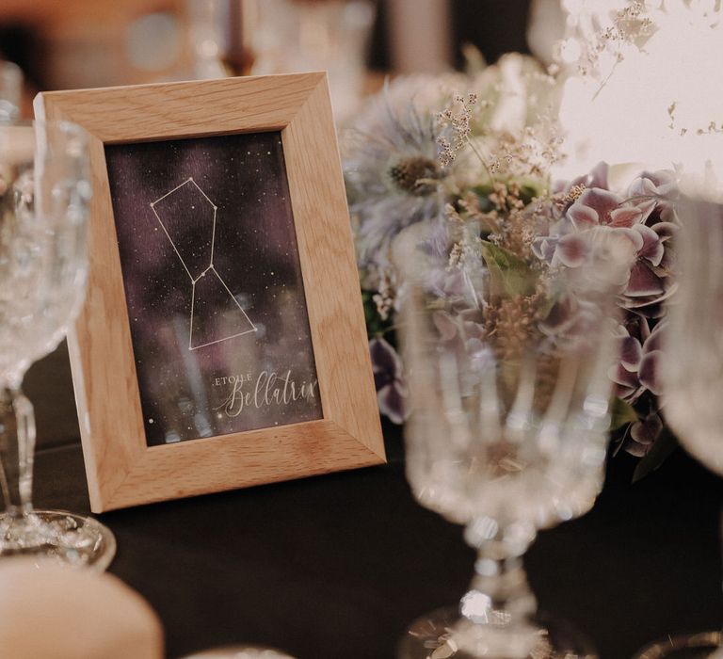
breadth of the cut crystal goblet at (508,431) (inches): 3.0
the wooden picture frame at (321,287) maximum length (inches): 7.5
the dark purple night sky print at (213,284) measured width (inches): 3.3
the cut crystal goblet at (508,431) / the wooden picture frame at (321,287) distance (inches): 6.7
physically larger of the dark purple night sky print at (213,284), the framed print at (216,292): framed print
